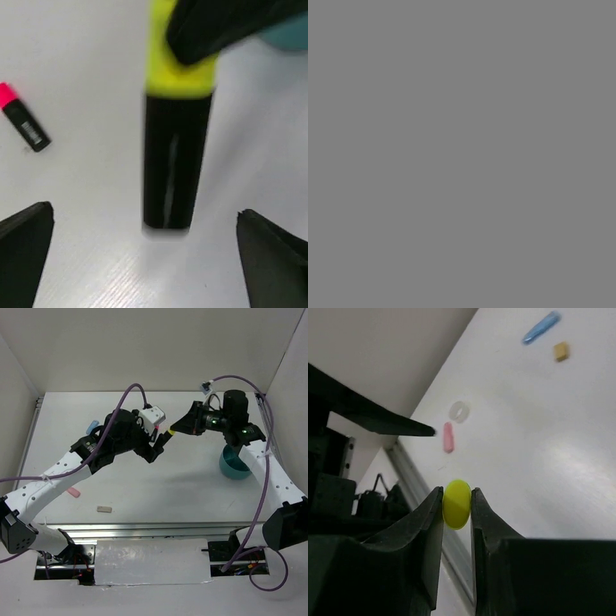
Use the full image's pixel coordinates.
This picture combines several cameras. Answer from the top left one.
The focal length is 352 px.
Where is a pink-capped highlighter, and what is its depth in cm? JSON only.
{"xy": [21, 118], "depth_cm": 44.3}
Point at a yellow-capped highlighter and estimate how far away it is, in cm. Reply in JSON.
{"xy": [174, 154], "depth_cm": 15.3}
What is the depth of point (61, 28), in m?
0.48
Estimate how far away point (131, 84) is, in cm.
46.1
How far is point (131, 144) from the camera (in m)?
0.44
